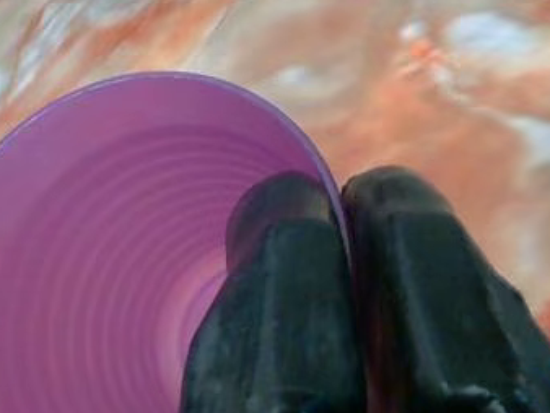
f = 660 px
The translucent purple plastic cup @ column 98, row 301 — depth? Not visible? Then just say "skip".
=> 14.9 centimetres
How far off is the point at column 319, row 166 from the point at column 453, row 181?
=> 15.8 centimetres
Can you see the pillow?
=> Nope
